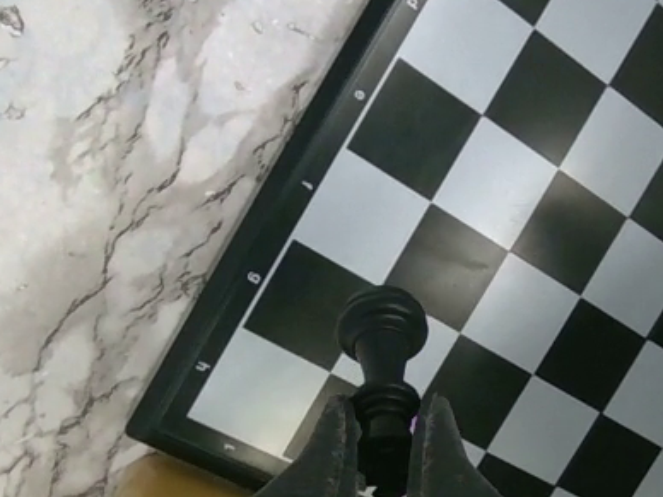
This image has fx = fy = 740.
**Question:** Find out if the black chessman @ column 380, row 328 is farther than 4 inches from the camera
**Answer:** Yes

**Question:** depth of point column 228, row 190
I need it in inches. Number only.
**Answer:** 9.5

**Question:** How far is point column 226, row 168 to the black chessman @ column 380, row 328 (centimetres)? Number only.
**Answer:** 10.9

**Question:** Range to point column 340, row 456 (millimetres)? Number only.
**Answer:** 105

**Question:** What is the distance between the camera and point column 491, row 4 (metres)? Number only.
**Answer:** 0.230

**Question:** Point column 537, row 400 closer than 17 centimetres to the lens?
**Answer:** No

